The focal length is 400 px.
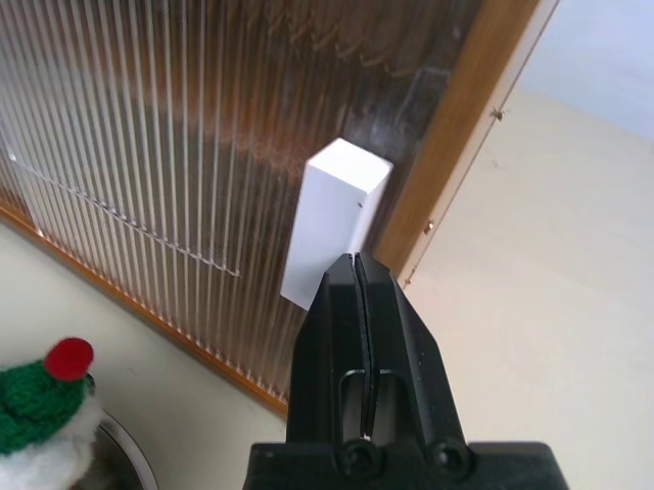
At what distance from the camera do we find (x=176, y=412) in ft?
0.663

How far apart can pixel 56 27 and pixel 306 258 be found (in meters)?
0.120

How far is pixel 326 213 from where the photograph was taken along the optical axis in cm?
10.0

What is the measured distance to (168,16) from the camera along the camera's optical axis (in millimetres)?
117

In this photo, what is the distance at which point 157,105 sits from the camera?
0.137 metres

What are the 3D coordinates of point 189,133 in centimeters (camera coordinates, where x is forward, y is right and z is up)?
(13.7, -4.5, 3.8)

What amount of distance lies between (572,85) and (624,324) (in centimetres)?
37.0

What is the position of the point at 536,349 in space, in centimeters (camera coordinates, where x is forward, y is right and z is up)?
(27.6, 14.8, -7.2)

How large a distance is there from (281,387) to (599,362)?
0.227 meters

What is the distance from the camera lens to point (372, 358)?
70 mm

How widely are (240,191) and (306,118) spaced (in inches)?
1.51

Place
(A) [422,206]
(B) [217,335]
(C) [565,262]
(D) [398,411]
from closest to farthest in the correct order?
(D) [398,411]
(A) [422,206]
(B) [217,335]
(C) [565,262]

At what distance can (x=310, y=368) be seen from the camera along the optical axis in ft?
0.230

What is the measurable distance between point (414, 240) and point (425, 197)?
0.043 ft

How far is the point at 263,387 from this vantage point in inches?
8.33

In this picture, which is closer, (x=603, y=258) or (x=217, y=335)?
(x=217, y=335)

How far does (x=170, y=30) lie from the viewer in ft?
0.388

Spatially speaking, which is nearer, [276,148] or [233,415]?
[276,148]

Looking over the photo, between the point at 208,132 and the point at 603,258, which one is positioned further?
the point at 603,258

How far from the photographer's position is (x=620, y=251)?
363mm

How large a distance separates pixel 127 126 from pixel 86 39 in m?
0.030

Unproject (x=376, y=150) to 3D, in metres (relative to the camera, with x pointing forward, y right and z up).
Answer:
(0.102, 0.014, 0.024)

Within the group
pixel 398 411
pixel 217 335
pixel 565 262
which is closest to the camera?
pixel 398 411
